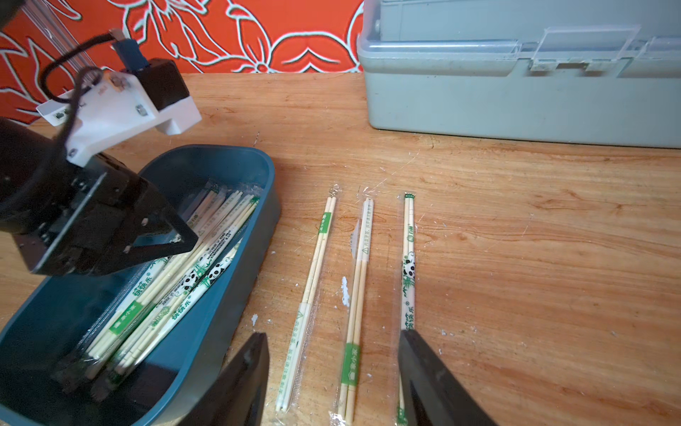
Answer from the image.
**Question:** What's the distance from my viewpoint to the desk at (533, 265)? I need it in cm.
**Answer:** 22.9 centimeters

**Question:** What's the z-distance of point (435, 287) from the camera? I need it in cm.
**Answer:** 22.8 centimeters

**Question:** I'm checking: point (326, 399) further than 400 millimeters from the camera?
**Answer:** nope

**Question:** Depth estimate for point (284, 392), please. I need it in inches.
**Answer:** 7.5 inches

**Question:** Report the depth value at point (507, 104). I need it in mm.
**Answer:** 277 millimeters

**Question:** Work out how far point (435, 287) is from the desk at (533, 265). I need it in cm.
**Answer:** 9.7 centimeters

